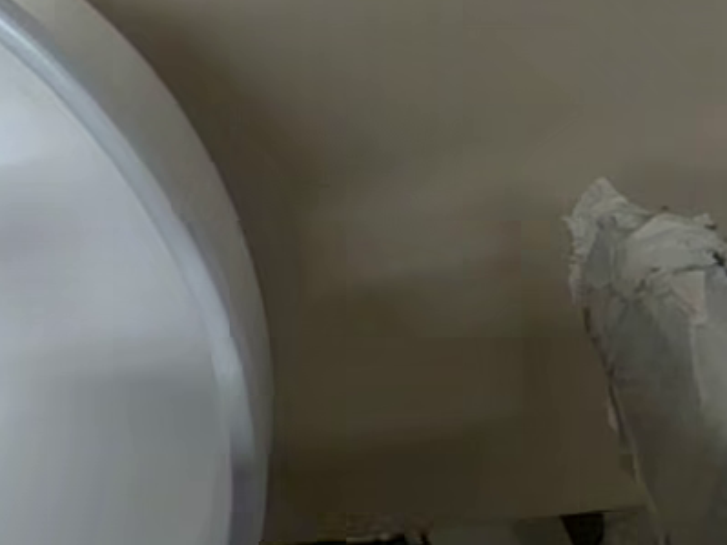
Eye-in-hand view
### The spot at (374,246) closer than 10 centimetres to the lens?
nope

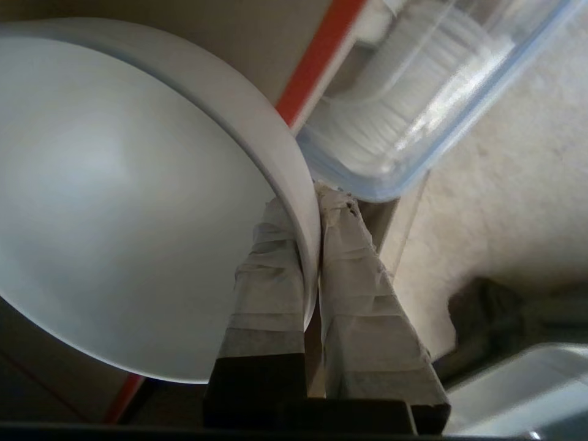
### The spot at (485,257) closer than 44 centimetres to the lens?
nope

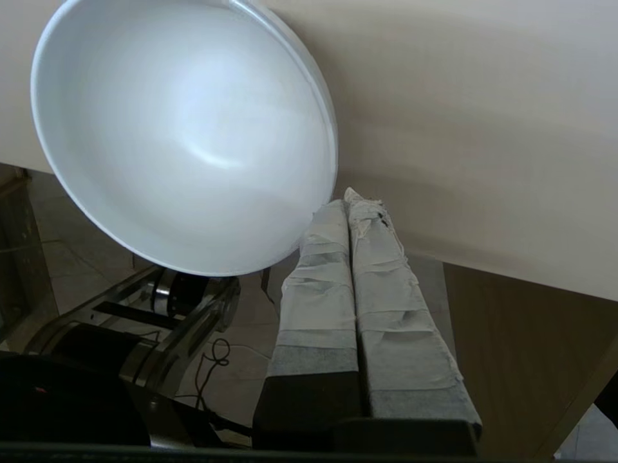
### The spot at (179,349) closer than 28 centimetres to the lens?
nope

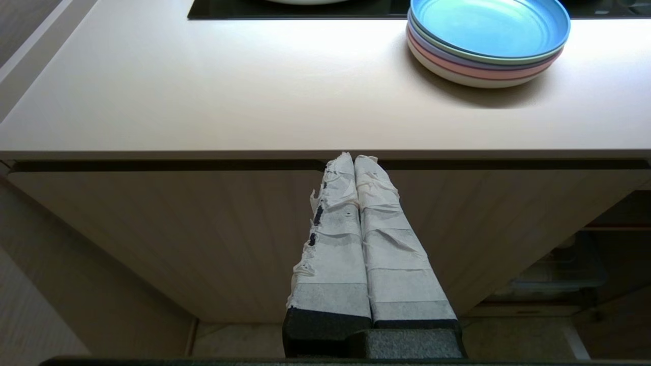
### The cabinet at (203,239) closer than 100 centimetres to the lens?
yep

